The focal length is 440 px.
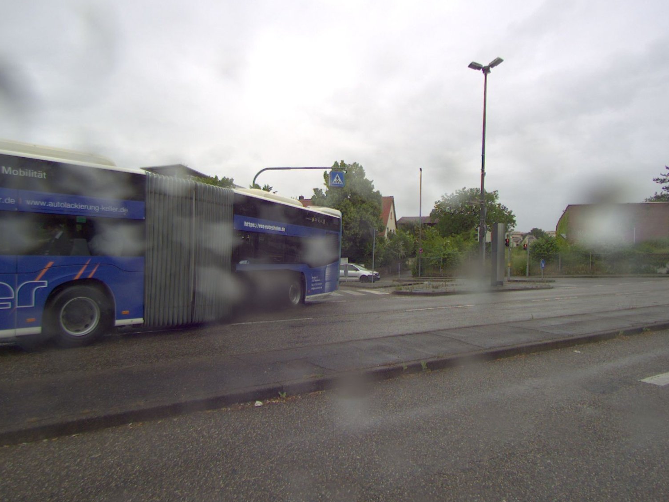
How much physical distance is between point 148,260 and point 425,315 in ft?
20.7

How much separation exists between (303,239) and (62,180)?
858 cm

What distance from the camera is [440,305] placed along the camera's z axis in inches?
496

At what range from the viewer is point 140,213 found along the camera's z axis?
7355mm

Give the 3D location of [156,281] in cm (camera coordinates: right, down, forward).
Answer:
(-317, 53, 760)

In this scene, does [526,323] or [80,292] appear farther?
[526,323]

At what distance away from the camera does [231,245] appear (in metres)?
9.06

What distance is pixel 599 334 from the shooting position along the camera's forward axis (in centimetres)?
818

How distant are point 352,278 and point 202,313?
21.8m

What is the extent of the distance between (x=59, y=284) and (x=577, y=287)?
20.3 metres

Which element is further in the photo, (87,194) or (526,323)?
(526,323)

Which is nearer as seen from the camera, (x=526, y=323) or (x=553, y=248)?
(x=526, y=323)

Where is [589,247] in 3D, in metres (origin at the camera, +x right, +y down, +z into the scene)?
(22.96, -0.31, 41.12)

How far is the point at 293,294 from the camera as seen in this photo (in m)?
12.1

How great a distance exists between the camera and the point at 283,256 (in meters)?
12.5

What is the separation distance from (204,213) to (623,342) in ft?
25.3

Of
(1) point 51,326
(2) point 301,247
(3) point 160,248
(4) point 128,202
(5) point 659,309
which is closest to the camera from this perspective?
(1) point 51,326

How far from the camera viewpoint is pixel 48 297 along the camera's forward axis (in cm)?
628

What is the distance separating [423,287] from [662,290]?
10040 millimetres

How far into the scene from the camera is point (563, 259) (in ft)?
133

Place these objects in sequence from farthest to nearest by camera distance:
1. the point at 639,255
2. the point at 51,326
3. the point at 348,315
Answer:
the point at 639,255 > the point at 348,315 > the point at 51,326

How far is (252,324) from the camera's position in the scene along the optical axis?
9.74m

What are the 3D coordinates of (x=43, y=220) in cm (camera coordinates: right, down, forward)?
(-435, -45, 625)
